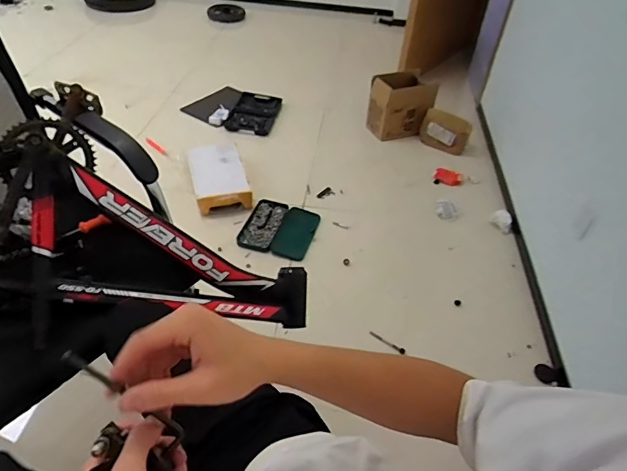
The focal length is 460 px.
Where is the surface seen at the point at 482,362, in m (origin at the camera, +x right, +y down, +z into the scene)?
(0.508, 0.381, 1.386)

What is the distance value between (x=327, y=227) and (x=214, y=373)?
4.258 feet

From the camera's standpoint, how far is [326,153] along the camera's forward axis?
1.958 m

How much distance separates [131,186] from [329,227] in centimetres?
87.3

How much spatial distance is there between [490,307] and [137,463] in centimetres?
126.3

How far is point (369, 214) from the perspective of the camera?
1.705 m

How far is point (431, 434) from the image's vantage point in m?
0.462

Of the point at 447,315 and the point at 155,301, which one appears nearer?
the point at 155,301

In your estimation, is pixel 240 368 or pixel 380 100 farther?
pixel 380 100

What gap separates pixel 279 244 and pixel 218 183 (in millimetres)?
386

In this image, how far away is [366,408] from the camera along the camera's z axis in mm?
444

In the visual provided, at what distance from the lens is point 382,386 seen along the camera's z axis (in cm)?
44.7

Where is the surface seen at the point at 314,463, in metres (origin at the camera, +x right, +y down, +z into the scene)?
(0.001, 0.251, 0.508)

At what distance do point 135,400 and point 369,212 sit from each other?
4.669 feet

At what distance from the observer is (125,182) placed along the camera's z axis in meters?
0.854

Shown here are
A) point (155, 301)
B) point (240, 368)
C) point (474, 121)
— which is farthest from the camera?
point (474, 121)

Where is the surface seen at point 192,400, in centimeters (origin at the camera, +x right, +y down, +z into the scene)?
(-9.2, 12.6, 35.1)

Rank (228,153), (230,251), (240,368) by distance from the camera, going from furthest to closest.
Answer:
1. (228,153)
2. (230,251)
3. (240,368)

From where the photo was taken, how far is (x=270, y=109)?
218.0 cm

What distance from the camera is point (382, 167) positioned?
191.1 centimetres

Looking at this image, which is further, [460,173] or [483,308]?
[460,173]

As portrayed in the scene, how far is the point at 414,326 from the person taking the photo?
4.829ft

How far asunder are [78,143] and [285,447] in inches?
25.88
